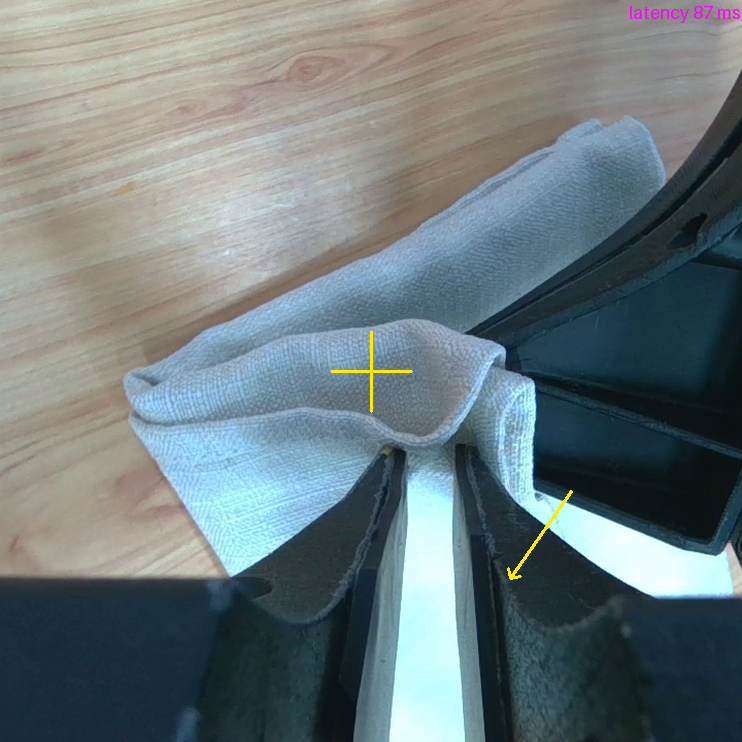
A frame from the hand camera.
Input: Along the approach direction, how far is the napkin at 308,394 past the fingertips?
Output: roughly 16 mm
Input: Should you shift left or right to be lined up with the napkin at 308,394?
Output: left
